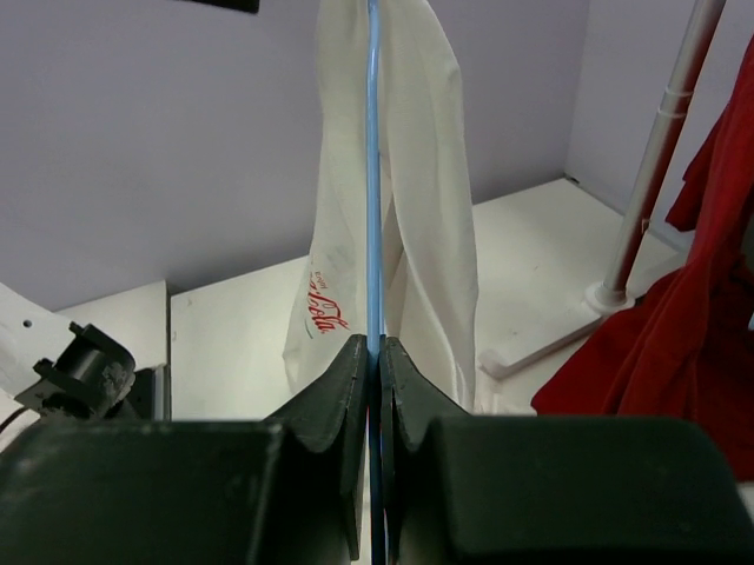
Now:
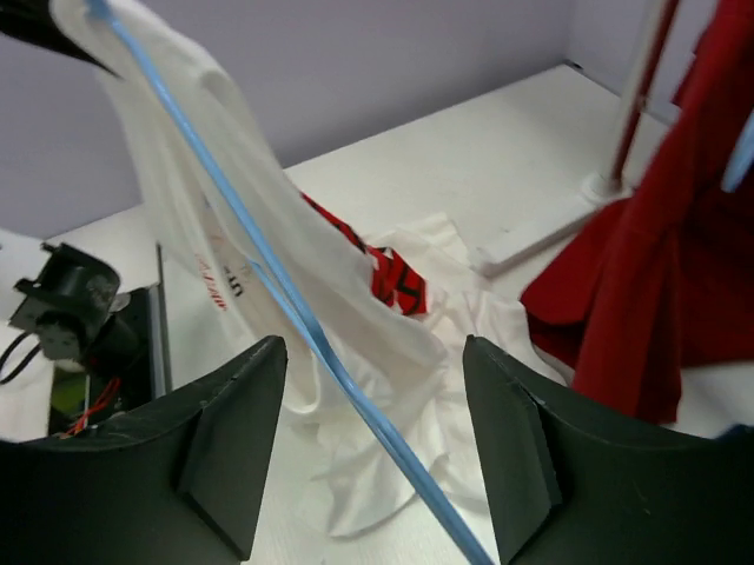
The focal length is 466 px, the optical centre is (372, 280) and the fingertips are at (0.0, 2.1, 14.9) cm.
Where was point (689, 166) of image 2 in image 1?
[708, 299]
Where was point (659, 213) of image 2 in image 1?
[680, 339]
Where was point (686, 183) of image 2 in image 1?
[705, 314]
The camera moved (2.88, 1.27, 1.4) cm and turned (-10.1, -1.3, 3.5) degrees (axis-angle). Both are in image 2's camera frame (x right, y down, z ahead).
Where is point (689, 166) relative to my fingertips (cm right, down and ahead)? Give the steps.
In image 1: (708, 299)
Lens distortion: small
Corrected for the turn = (708, 299) rotated by (10.1, 1.3, -3.5) degrees = (727, 194)
Shift in x = 727 − 689 = 38 px
Pixels from centre = 727 − 372 = 355 px
Depth = (focal length × move right − pixels from centre × move ahead) ÷ shift = (466 × 2.88 − 355 × 1.4) ÷ 38 = (1342.08 − 497) ÷ 38 = 845.08 ÷ 38 = 22.2 cm
Right of the camera ≈ 15.3 cm
Down from the camera ≈ -5.5 cm
From the fingertips = (right, down, depth) − fingertips = (15.3, -5.5, 22.2) − (0.0, 2.1, 14.9) = (15.3, -7.6, 7.3) cm
Would closing now pinch that exact spot? no
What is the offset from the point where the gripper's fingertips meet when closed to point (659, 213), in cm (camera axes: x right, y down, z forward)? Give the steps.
In image 1: (680, 339)
Lens distortion: small
Corrected for the turn = (680, 339) rotated by (10.1, 1.3, -3.5) degrees = (695, 237)
Shift in x = 695 − 659 = 36 px
Pixels from centre = 695 − 372 = 323 px
Depth = (focal length × move right − pixels from centre × move ahead) ÷ shift = (466 × 2.88 − 323 × 1.4) ÷ 36 = (1342.08 − 452.2) ÷ 36 = 889.88 ÷ 36 = 24.7 cm
Right of the camera ≈ 15.4 cm
Down from the camera ≈ -3.6 cm
From the fingertips = (right, down, depth) − fingertips = (15.4, -3.6, 24.7) − (0.0, 2.1, 14.9) = (15.4, -5.7, 9.8) cm
Would closing now pinch that exact spot? no
